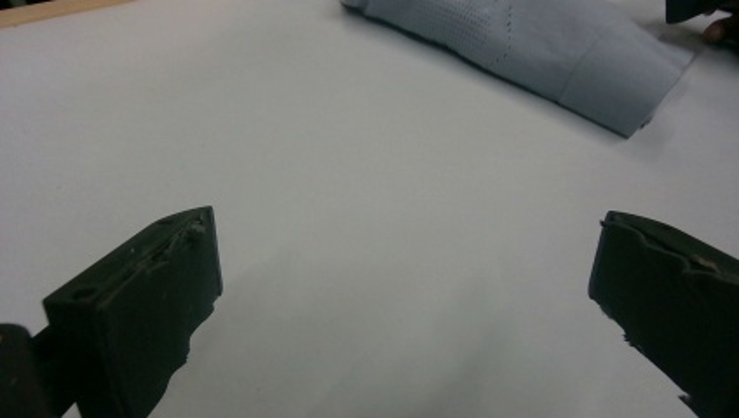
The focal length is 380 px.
### the point at (694, 150) or the point at (516, 194) nearer to camera
Reply in plain English.
Between the point at (694, 150) and the point at (516, 194), the one closer to the camera is the point at (516, 194).

### The point at (81, 30) is how far from the camera? I need it in centimeters. Reply in plain English.
Relative to the camera, the point at (81, 30) sits at a depth of 30.4 cm.

### Check: the point at (196, 225) nearer than 4 cm to camera?
No.

### How far does the point at (528, 223) lie from the point of view of this shot? I need it in centimeters. Reply in plain English.
The range from the camera to the point at (528, 223) is 19.8 cm.

### For this image, determine the depth of the point at (169, 121). I need it in centimeters. Reply in plain English.
From the look of it, the point at (169, 121) is 23.4 cm from the camera.

### From where this photo was taken, how far away is the point at (129, 375)? I need it in centimeters. Reply in plain English.
The point at (129, 375) sits 6.1 cm from the camera.

### Can you measure the point at (528, 223) to the point at (169, 121)? I need it in centimeters. Reply in plain English.
Between the point at (528, 223) and the point at (169, 121), the distance is 22.0 cm.

